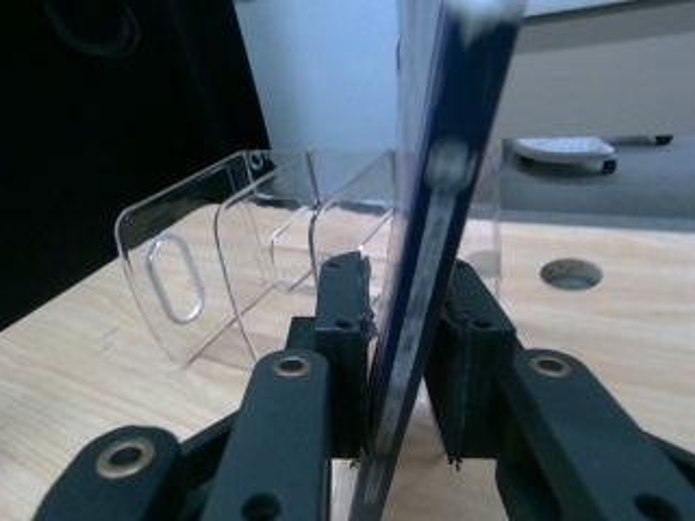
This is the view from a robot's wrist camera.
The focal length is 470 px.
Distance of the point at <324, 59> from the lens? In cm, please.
approximately 172.7 cm

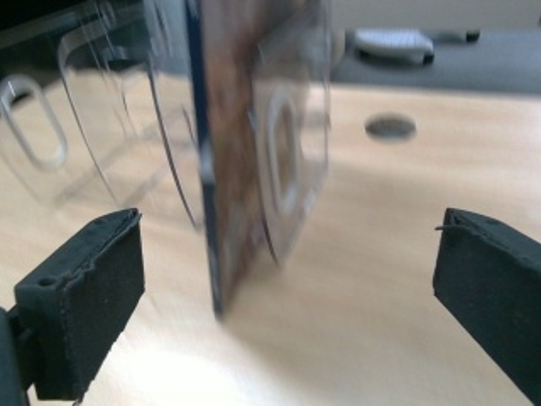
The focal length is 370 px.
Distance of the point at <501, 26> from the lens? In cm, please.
approximately 124.2 cm

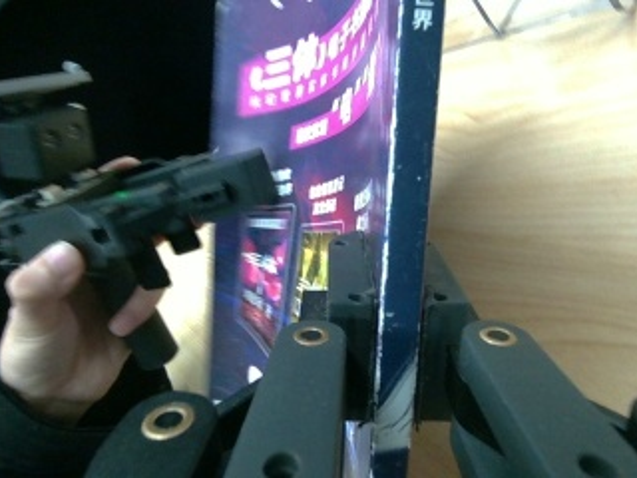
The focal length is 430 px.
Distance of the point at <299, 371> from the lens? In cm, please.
approximately 6.4 cm

